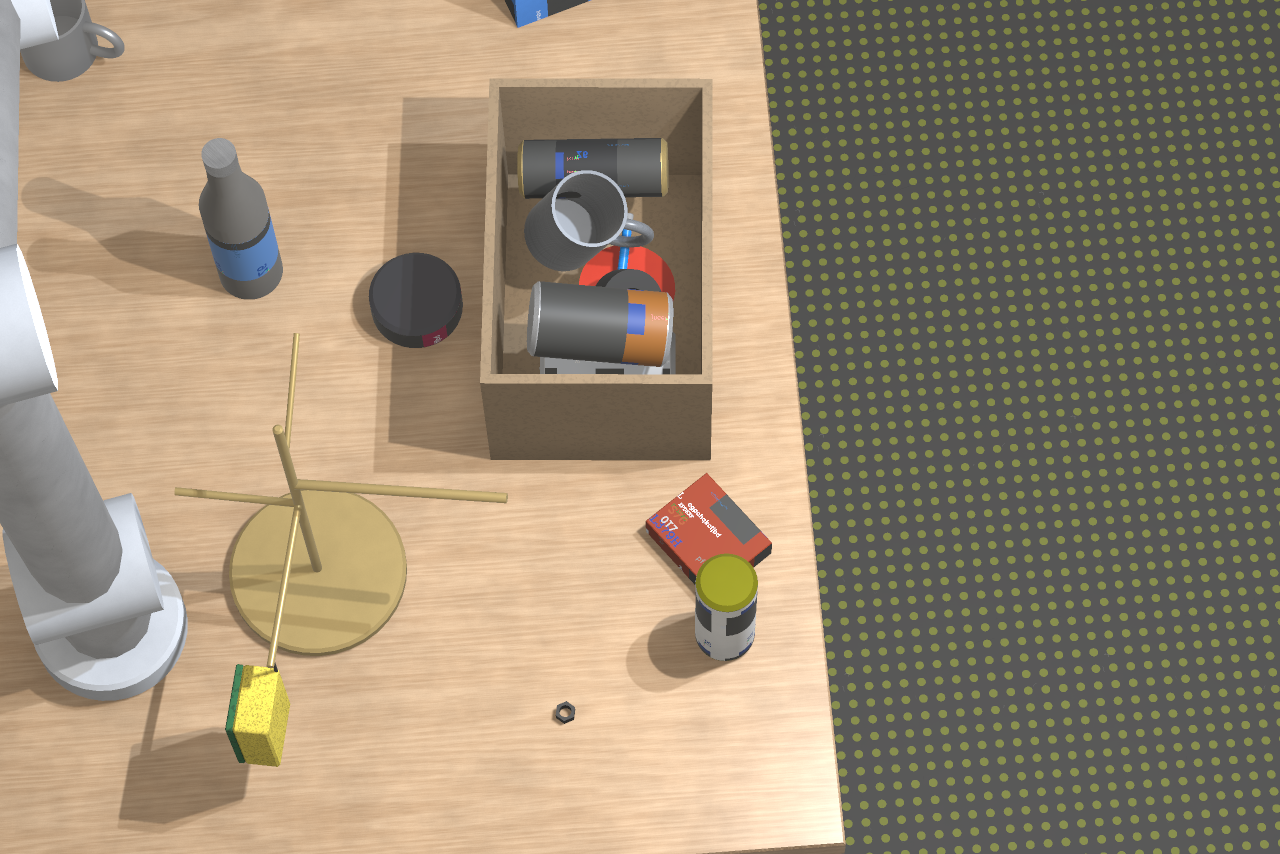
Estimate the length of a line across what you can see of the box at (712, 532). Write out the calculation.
Real span ≈ 7.7 cm
Edges: (677, 565), (739, 508)
Apparent span = √((739 − 677)² + (565 − 508)²) = 84 px
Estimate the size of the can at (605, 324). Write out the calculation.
Real span ≈ 12.5 cm
Edges: (528, 318), (671, 330)
Apparent span = √((671 − 528)² + (330 − 318)²) = 144 px
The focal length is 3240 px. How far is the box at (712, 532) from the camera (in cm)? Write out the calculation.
Distance from the camera = focal length × real span ÷ apparent span = 3240 × 7.7 ÷ 84 = 297.0 cm
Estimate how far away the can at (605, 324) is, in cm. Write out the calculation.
Distance from the camera = focal length × real span ÷ apparent span = 3240 × 12.5 ÷ 144 = 281.2 cm
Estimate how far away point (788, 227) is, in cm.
381.0
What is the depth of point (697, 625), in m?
2.829
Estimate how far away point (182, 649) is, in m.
2.874
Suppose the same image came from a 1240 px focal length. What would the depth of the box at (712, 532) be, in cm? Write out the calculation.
Distance from the camera = focal length × real span ÷ apparent span = 1240 × 7.7 ÷ 84 = 113.7 cm
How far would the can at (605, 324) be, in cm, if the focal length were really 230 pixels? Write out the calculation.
Distance from the camera = focal length × real span ÷ apparent span = 230 × 12.5 ÷ 144 = 20.0 cm
